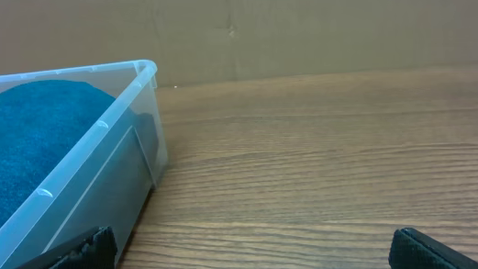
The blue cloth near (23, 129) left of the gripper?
Yes.
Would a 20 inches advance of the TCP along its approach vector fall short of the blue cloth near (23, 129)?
No.
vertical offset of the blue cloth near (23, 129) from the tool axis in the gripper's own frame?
Down: 1.4 inches.
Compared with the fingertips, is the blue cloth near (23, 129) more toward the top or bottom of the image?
Top.
